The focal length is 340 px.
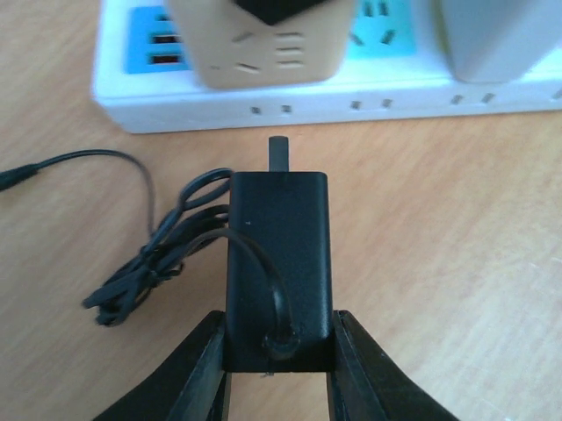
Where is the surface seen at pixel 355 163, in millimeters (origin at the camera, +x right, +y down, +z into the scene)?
(35, -20, 155)

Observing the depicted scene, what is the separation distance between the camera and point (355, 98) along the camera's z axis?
14.0 centimetres

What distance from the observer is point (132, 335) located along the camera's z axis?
141 mm

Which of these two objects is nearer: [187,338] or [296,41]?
[187,338]

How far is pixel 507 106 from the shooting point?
5.93 inches

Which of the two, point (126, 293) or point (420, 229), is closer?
point (126, 293)

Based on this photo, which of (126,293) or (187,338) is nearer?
(187,338)

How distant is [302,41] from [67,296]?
0.456 feet

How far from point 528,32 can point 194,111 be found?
0.397 ft

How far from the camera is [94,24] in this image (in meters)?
0.183

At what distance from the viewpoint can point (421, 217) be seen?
14.7 cm

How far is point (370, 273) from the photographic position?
14.3 cm

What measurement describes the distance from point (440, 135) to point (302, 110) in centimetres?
6.5

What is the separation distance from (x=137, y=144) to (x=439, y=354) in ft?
0.525

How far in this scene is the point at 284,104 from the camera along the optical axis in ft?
0.466

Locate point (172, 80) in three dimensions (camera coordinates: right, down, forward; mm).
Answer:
(-42, -51, 136)

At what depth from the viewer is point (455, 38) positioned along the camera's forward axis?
130mm

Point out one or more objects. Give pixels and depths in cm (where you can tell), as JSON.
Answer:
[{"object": "black plug", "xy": [279, 246], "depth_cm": 8.5}, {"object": "socket", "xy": [369, 97], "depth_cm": 13.9}, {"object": "trailing cord", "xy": [145, 264]}]
